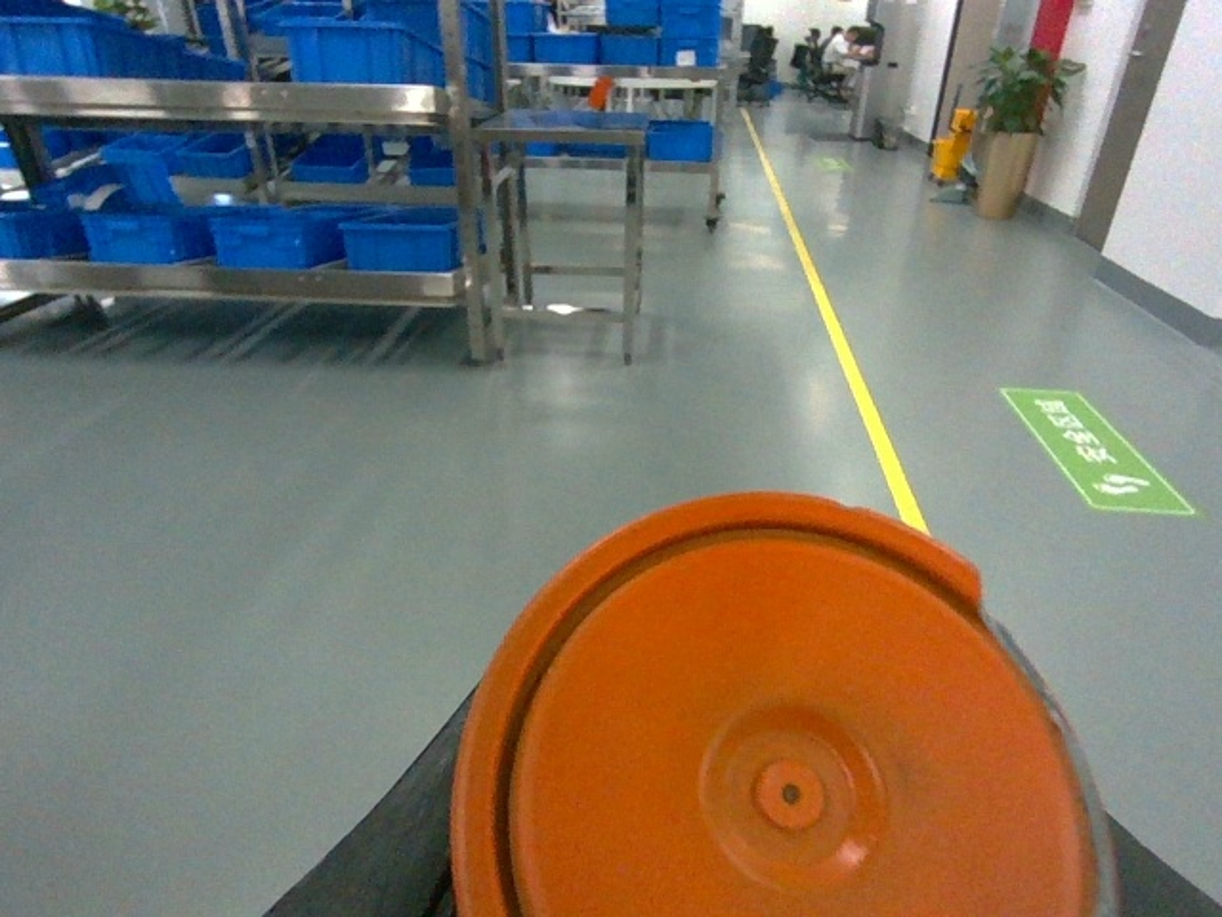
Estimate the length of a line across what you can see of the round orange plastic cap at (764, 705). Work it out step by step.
Physical span: about 5.3 cm
Endpoints: (474, 705), (1043, 705)
Span in pixels = 1043 - 474 = 569 px
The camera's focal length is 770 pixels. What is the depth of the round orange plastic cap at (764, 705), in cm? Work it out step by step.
Depth = focal length * physical span / span in pixels = 770 * 5.3 / 569 = 7.2 cm
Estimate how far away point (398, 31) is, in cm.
212.5
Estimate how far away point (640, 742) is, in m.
0.07
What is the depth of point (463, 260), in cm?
262.6
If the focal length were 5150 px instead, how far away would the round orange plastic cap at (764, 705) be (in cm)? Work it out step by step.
Depth = focal length * physical span / span in pixels = 5150 * 5.3 / 569 = 48.0 cm
